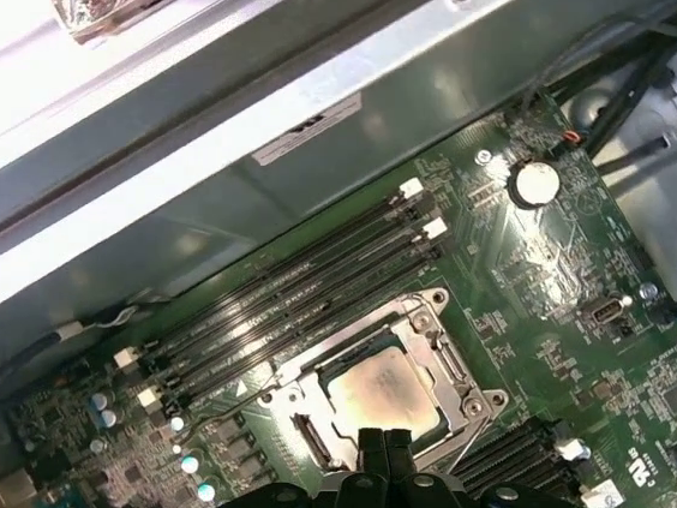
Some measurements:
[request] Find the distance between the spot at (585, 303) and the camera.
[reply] Approximately 22.0 cm.
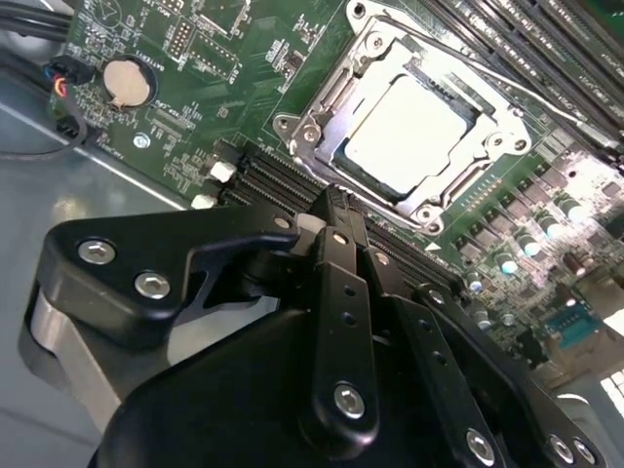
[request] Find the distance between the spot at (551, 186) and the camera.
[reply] Approximately 18.0 cm.
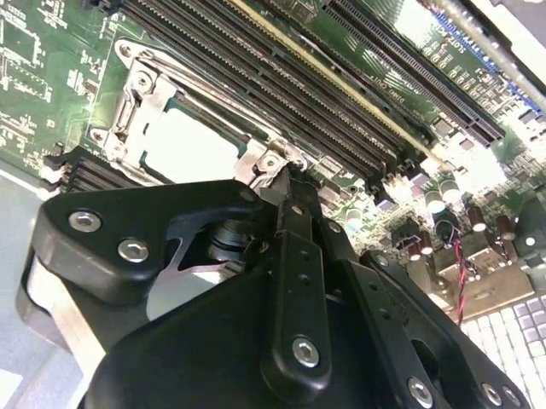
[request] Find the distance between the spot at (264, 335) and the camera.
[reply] Approximately 6.8 cm.
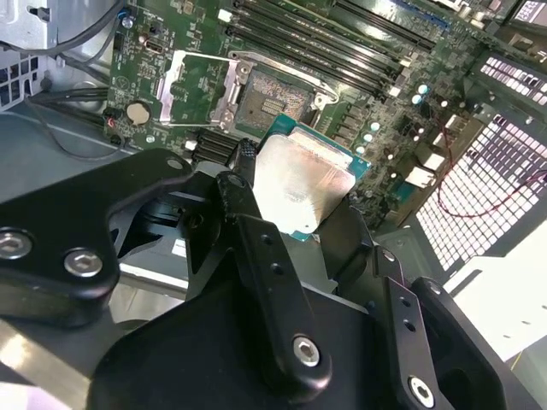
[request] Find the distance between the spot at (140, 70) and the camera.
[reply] Approximately 29.1 cm.
